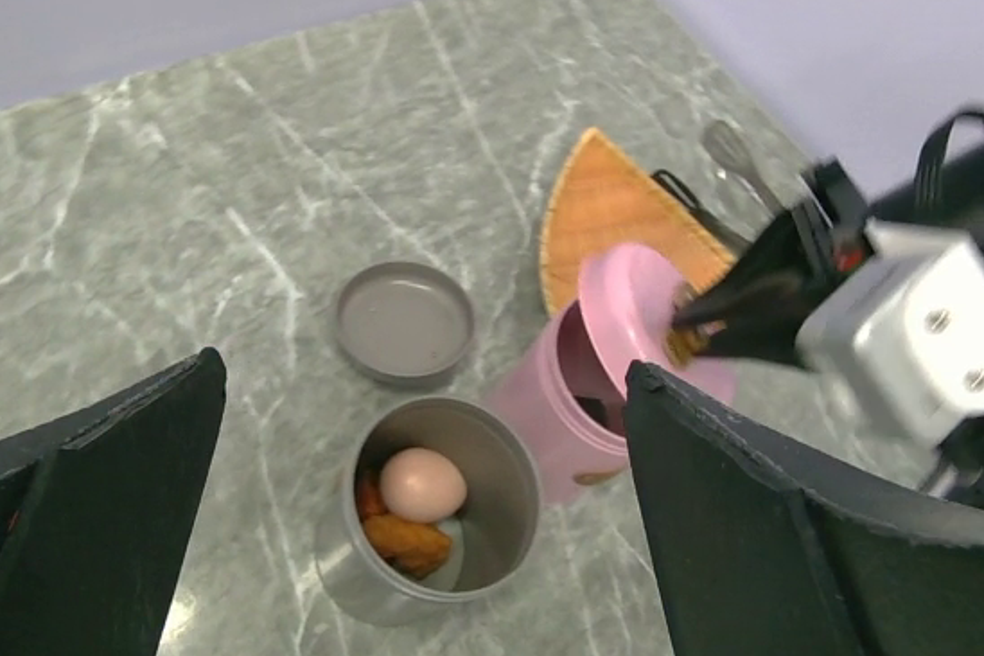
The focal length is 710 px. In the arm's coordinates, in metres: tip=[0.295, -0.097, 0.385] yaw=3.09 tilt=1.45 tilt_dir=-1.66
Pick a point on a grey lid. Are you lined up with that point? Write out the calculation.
Grey lid: pixel (403, 311)
Going straight down, the gripper lands at: (295, 613)
Offset right in the picture ≈ 0.058 m
Offset up in the picture ≈ 0.229 m
Picture right, in the arm's axes = (cos(yaw), sin(yaw)) = (cos(3.09), sin(3.09)) = (-0.999, 0.052)
Picture up, in the arm's axes = (-sin(yaw), cos(yaw)) = (-0.052, -0.999)
Move = offset right × picture right + offset up × picture up = 0.058 × (-0.999, 0.052) + 0.229 × (-0.052, -0.999) = (-0.070, -0.226) m
New position = tip + move = (0.295, -0.097) + (-0.070, -0.226) = (0.225, -0.323) m
Distance to move = √((-0.070)² + (-0.226)²) = 0.237 m
Lined up (within 0.02 m)? 0.237 ≥ 0.02, so no
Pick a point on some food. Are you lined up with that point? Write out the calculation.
Food: pixel (422, 484)
Going straight down, the gripper lands at: (295, 613)
Offset right in the picture ≈ 0.066 m
Offset up in the picture ≈ 0.068 m
Picture right, in the arm's axes = (cos(yaw), sin(yaw)) = (cos(3.09), sin(3.09)) = (-0.999, 0.052)
Picture up, in the arm's axes = (-sin(yaw), cos(yaw)) = (-0.052, -0.999)
Move = offset right × picture right + offset up × picture up = 0.066 × (-0.999, 0.052) + 0.068 × (-0.052, -0.999) = (-0.069, -0.065) m
New position = tip + move = (0.295, -0.097) + (-0.069, -0.065) = (0.226, -0.162) m
Distance to move = √((-0.069)² + (-0.065)²) = 0.095 m
Lined up (within 0.02 m)? 0.095 ≥ 0.02, so no
